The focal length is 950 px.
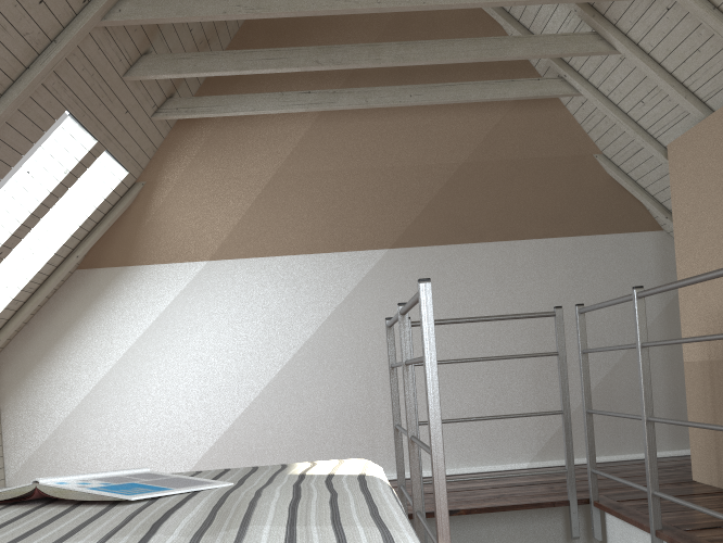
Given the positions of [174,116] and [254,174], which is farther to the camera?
[254,174]

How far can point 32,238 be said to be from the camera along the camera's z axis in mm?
4877

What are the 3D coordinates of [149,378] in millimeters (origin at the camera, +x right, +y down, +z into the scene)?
(-1172, 594, 5296)

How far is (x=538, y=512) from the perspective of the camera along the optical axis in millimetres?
4270

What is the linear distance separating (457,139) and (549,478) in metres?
1.83

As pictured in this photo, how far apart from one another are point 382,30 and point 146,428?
8.05ft

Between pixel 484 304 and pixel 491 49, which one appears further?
pixel 484 304

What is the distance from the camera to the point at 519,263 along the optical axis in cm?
543

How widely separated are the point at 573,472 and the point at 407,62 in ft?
6.08

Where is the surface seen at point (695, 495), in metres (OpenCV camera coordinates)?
(1.37, 0.91, 3.79)

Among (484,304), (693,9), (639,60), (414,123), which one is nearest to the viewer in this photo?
(693,9)

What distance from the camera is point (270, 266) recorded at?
5.39 meters

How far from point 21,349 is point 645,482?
3373 mm

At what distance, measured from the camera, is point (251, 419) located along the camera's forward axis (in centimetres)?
529

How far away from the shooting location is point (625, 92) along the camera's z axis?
14.6 ft

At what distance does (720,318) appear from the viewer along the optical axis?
3.88 meters

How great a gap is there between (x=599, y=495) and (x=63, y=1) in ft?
9.19

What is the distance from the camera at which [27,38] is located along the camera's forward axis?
3.20m

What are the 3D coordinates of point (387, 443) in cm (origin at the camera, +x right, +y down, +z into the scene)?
(14, 97, 529)

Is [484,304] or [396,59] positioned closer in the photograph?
[396,59]

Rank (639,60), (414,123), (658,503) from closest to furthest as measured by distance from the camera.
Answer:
(658,503) < (639,60) < (414,123)

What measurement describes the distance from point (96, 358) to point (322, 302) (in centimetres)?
129

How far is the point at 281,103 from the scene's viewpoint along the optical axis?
464 centimetres
